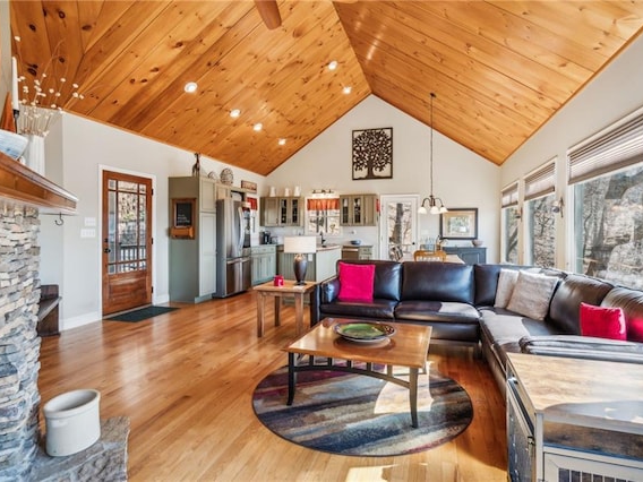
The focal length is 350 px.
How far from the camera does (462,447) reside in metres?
1.99

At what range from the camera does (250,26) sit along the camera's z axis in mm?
4416

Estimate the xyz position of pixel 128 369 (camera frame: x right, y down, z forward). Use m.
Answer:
(-1.71, 1.14, 3.15)

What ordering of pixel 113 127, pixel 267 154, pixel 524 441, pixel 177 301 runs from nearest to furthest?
pixel 524 441 → pixel 113 127 → pixel 177 301 → pixel 267 154

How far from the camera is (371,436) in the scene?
2108mm

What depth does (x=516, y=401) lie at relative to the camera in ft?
4.71

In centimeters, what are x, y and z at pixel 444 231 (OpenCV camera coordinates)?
(285, -22, 802)

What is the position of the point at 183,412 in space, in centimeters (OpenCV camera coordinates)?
(-94, 117, 242)

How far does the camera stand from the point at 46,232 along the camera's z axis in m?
4.33

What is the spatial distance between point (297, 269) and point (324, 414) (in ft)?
6.76

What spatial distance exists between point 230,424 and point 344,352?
863mm

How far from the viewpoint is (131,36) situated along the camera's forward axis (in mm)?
3729

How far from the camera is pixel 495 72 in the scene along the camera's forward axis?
4052mm

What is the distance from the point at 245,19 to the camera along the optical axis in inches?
169

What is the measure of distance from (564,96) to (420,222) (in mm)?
4555

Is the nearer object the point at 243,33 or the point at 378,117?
the point at 243,33

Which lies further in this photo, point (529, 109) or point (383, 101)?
point (383, 101)

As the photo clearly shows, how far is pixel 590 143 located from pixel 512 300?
1.71 meters

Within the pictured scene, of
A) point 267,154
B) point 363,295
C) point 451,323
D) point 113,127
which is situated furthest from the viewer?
point 267,154

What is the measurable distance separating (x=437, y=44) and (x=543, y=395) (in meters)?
4.24

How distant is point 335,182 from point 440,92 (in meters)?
3.64

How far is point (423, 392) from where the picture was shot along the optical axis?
2.66 meters

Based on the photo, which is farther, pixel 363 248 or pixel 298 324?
pixel 363 248
